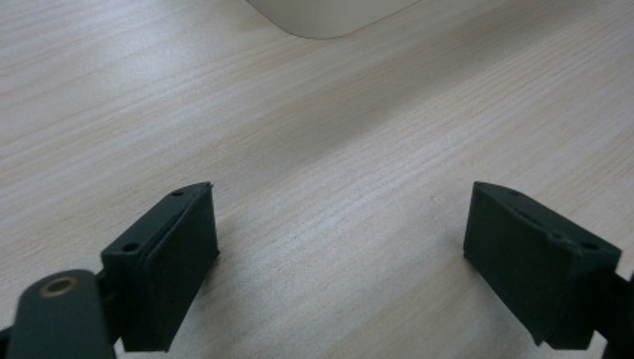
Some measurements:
The camera's distance to pixel <582, 148> is greater than its distance to pixel <549, 213> by 6 cm.
The camera depth at pixel <162, 130> is 13 cm.
Along the camera's viewing axis, pixel <241, 129> is 13 cm out.
The camera's distance to pixel <115, 205> comes out to 11 cm.
